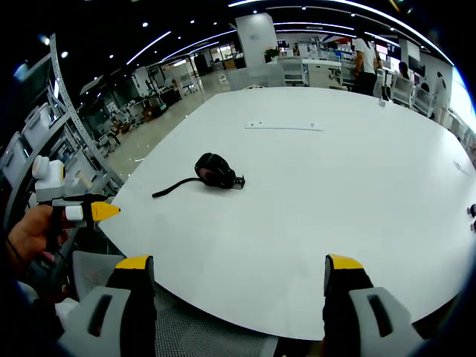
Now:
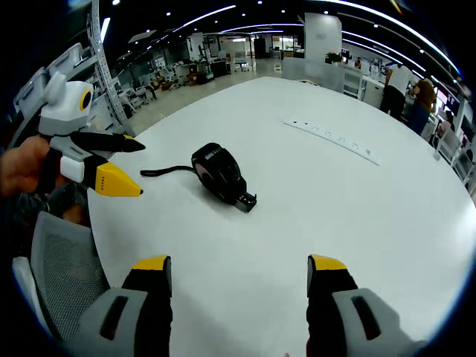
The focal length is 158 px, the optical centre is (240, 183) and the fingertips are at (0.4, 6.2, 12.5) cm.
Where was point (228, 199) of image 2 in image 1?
[227, 185]
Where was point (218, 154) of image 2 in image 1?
[213, 157]
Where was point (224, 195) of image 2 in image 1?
[224, 183]
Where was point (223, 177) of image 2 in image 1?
[221, 170]
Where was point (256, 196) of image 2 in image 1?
[243, 176]
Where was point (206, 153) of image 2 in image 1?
[205, 160]
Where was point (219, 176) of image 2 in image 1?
[218, 171]
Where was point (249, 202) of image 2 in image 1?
[241, 181]
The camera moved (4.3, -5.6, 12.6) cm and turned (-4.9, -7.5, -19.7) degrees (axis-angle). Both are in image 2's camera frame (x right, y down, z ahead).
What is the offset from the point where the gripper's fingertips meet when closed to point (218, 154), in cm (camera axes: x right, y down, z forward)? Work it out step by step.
In image 1: (213, 157)
Lens distortion: small
Without the rotation = (213, 157) rotated by (4.9, 7.5, 19.7) degrees = (246, 139)
Parallax in x = 246 - 218 = 28 px
Pixels from centre = 246 - 240 = 6 px
Depth = (focal length * move right - pixels from centre * move ahead) / parallax = (158 * 4.3 - 6 * 12.6) / 28 = (679.4 - 75.6) / 28 = 603.8 / 28 = 21.6 cm
Right of the camera ≈ -3.1 cm
Down from the camera ≈ -4.1 cm
From the fingertips = (right, down, depth) - fingertips = (-3.1, -4.1, 21.6) - (0.4, 6.2, 12.5) = (-3.5, -10.3, 9.1) cm
Between the fingers? no
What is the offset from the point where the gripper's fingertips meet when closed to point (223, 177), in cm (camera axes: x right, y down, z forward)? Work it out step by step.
In image 1: (221, 170)
Lens distortion: small
Without the rotation = (221, 170) rotated by (4.9, 7.5, 19.7) degrees = (249, 154)
Parallax in x = 249 - 223 = 26 px
Pixels from centre = 249 - 240 = 9 px
Depth = (focal length * move right - pixels from centre * move ahead) / parallax = (158 * 4.3 - 9 * 12.6) / 26 = (679.4 - 113.4) / 26 = 566 / 26 = 21.8 cm
Right of the camera = (x - centre x) * depth / focal length = (223 - 240) * 21.8 / 158 = -2.3 cm
Down from the camera = (y - centre y) * depth / focal length = (177 - 183) * 21.8 / 158 = -0.8 cm
From the fingertips = (right, down, depth) - fingertips = (-2.3, -0.8, 21.8) - (0.4, 6.2, 12.5) = (-2.7, -7.0, 9.3) cm
Between the fingers? no
